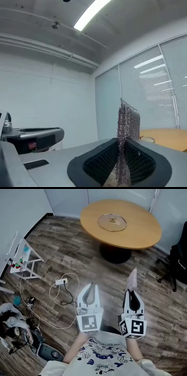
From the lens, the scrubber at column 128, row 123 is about 0.10 m away.
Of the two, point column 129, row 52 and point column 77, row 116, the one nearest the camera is point column 129, row 52.
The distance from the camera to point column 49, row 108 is 1.98 m.
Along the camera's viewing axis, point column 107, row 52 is 2.21 m out.
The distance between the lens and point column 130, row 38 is 1.56 m.
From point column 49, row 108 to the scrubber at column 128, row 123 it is 2.22 m.
